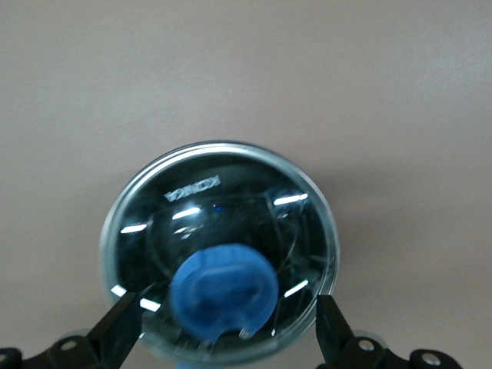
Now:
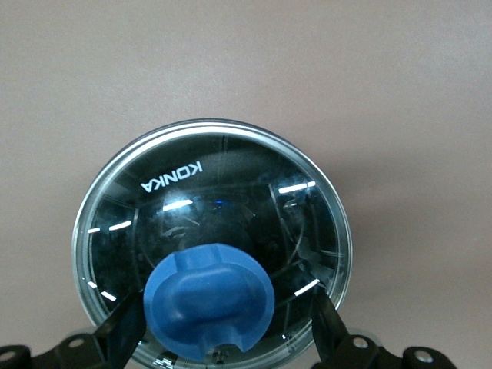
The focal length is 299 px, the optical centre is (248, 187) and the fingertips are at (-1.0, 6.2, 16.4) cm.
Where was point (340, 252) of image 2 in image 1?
[329, 256]
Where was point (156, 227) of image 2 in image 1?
[176, 231]
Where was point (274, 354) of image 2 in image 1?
[263, 346]
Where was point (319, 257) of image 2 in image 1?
[308, 262]
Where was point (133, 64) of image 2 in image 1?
[152, 85]
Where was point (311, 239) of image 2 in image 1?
[302, 246]
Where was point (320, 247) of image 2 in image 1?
[311, 252]
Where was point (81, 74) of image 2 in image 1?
[105, 92]
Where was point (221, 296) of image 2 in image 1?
[234, 288]
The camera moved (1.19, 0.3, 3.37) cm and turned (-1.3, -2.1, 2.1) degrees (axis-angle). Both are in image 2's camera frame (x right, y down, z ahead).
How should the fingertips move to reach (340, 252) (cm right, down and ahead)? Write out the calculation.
In image 1: (329, 256)
Lens distortion: small
Without the rotation = (329, 256) rotated by (1.3, 2.1, -2.1) degrees = (343, 246)
Shift in y = 246 - 252 = -6 px, too small to triangulate
Depth ≈ 18.3 cm
Right of the camera = (x - centre x) · depth / focal length = (340 - 248) · 18.3 / 299 = 5.6 cm
Down from the camera = (y - centre y) · depth / focal length = (252 - 187) · 18.3 / 299 = 4.0 cm
From the fingertips = (right, down, depth) - fingertips = (5.6, 4.0, 18.3) - (-1.0, 6.2, 16.4) = (6.6, -2.2, 1.9) cm
Would the fingertips close on that exact spot? no
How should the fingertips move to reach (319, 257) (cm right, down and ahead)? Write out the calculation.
In image 1: (308, 262)
Lens distortion: small
Without the rotation = (308, 262) rotated by (1.3, 2.1, -2.1) degrees = (322, 253)
Shift in y = 253 - 257 = -4 px, too small to triangulate
Depth ≈ 18.6 cm
Right of the camera = (x - centre x) · depth / focal length = (319 - 248) · 18.6 / 299 = 4.4 cm
Down from the camera = (y - centre y) · depth / focal length = (257 - 187) · 18.6 / 299 = 4.4 cm
From the fingertips = (right, down, depth) - fingertips = (4.4, 4.4, 18.6) - (-1.0, 6.2, 16.4) = (5.4, -1.8, 2.2) cm
Would the fingertips close on that exact spot? no
